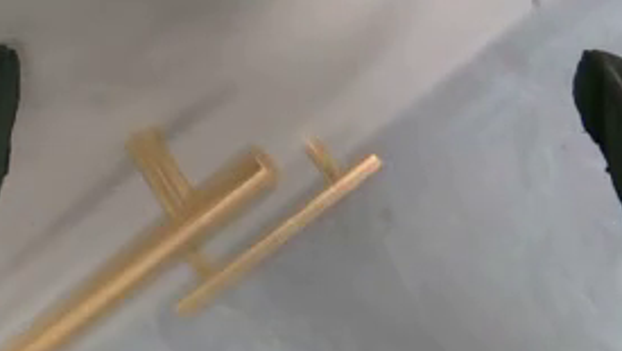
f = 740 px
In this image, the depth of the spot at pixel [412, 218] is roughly 64.9 cm.
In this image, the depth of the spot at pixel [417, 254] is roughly 65.0 cm.
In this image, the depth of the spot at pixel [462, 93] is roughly 63.3 cm.
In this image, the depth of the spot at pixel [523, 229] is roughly 62.9 cm.
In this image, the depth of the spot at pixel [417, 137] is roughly 64.5 cm.
